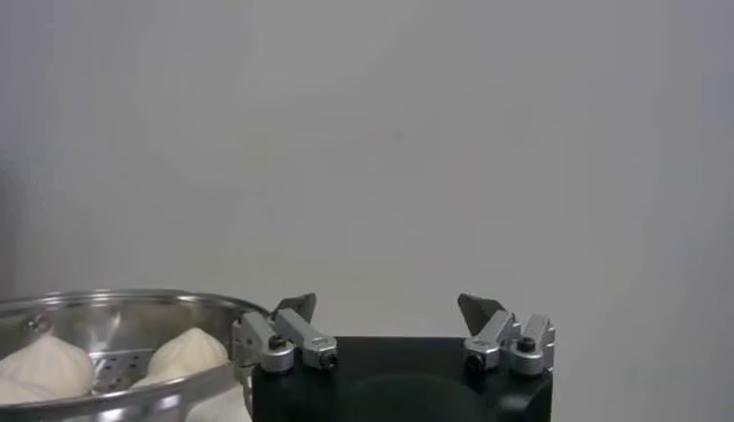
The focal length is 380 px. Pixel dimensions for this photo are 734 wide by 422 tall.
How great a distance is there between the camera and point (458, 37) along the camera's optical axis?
542mm

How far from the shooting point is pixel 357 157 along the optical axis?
1.950 ft

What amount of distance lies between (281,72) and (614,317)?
2.032 feet

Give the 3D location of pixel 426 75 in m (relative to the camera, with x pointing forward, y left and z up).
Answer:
(0.558, -0.082, 0.205)

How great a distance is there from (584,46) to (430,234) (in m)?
0.316

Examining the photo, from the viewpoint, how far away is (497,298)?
506mm

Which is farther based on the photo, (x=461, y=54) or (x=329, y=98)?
(x=329, y=98)

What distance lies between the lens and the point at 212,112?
2.317 ft

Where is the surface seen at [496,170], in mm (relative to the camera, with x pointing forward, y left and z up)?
(514, -171, 58)

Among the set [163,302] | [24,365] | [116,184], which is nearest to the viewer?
[24,365]

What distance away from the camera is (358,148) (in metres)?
0.594

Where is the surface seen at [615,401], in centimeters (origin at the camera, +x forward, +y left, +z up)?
(45.0, -29.5, -22.9)

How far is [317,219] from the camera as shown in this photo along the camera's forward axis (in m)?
0.617

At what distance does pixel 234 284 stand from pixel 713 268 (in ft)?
2.248

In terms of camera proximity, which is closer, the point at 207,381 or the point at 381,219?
the point at 207,381

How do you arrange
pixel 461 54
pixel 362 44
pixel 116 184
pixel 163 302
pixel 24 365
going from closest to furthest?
pixel 24 365 < pixel 163 302 < pixel 461 54 < pixel 362 44 < pixel 116 184

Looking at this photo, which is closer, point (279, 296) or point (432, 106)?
point (432, 106)

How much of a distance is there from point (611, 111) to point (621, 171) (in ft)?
0.247

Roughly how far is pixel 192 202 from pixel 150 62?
11.83 inches

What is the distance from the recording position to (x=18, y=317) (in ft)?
1.262

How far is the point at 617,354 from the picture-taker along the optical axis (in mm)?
450

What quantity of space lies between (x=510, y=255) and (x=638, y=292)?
5.86 inches

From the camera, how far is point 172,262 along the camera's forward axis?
2.402 feet
